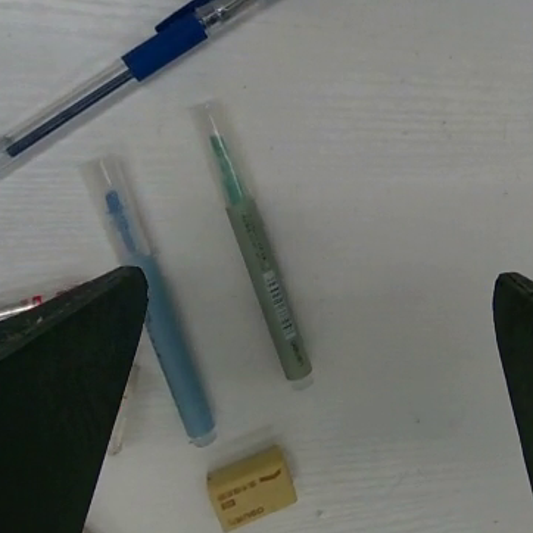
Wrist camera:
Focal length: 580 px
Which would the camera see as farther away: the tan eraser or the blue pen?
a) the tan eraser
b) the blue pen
a
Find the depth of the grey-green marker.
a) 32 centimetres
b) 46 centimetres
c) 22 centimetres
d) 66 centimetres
c
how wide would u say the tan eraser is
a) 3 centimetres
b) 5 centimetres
a
